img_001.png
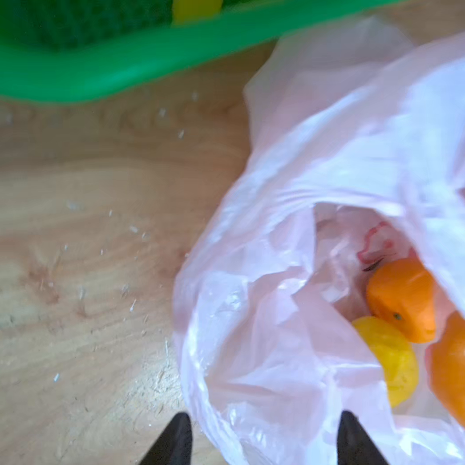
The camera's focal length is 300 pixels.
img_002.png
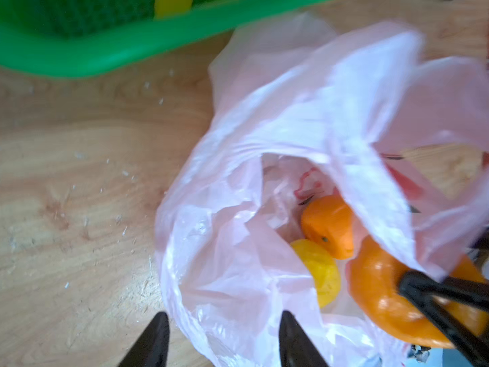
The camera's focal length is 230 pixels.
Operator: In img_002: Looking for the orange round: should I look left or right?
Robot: Right.
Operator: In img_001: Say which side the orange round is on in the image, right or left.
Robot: Right.
